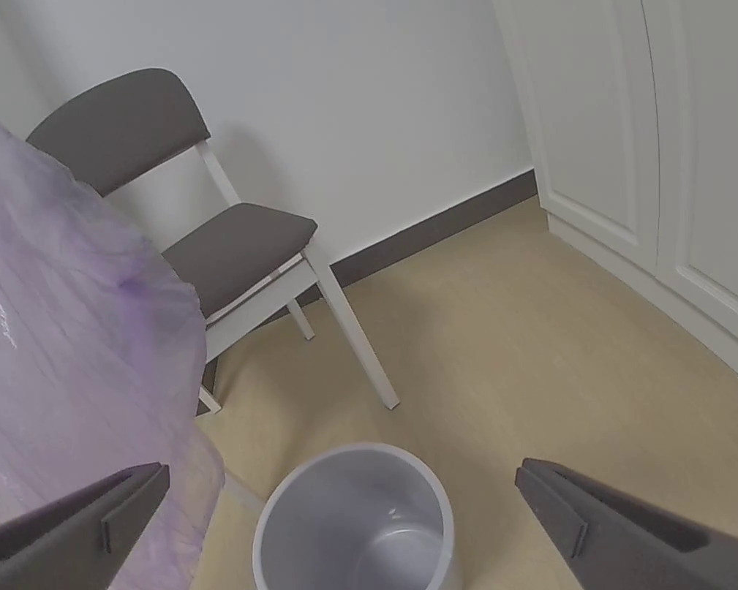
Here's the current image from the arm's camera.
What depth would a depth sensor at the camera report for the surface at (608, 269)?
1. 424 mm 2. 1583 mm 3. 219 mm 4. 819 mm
4
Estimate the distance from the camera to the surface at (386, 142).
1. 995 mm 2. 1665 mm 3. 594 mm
1
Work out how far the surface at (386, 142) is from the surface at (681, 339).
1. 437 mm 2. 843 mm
2
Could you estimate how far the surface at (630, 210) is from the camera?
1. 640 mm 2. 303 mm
1
